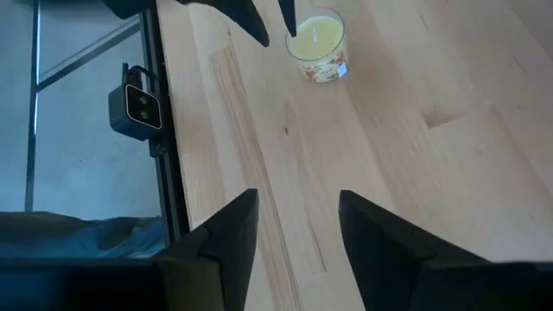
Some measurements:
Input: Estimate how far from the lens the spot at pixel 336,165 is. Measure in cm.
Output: The spot at pixel 336,165 sits about 24.2 centimeters away.
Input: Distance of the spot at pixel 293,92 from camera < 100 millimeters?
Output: no
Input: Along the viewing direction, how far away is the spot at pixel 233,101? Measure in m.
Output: About 0.298 meters.
